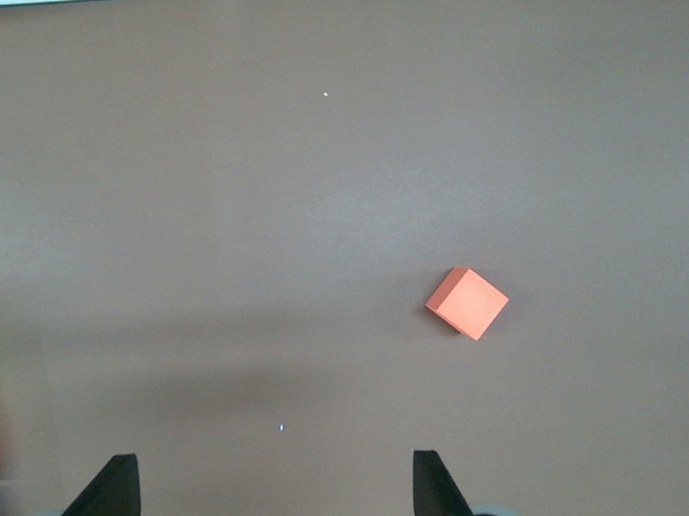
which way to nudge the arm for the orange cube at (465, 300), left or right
With respect to the fingers, the orange cube at (465, 300) is located on the right.

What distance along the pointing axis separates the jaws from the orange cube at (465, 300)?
The orange cube at (465, 300) lies ahead of the gripper tips, along the gripper axis, by 0.369 meters.

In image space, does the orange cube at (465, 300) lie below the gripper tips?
No.

